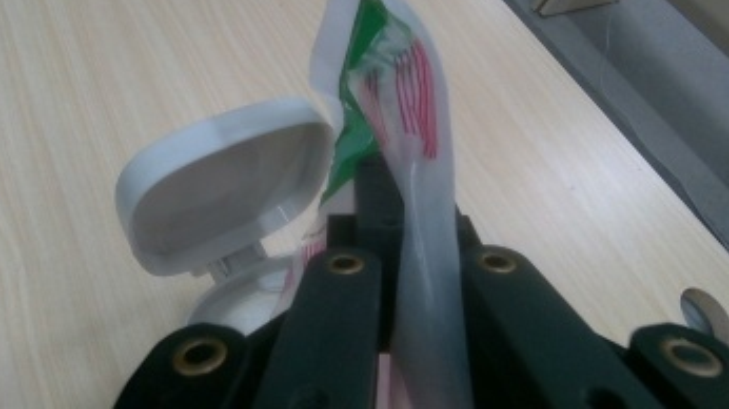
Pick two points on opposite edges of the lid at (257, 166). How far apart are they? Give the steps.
Actual span ≈ 7.1 cm
Edge pixels: (124, 230), (330, 132)
Span in the image = sqrt((330 - 124)^2 + (230 - 132)^2) = 228 px
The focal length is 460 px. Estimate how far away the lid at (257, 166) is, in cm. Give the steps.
Depth = focal length * actual span / span in the image = 460 * 7.1 / 228 = 14.3 cm
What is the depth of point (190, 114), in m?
0.337
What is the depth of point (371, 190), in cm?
9.0
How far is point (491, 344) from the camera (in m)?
0.061
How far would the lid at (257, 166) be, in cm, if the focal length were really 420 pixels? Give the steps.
Depth = focal length * actual span / span in the image = 420 * 7.1 / 228 = 13.1 cm
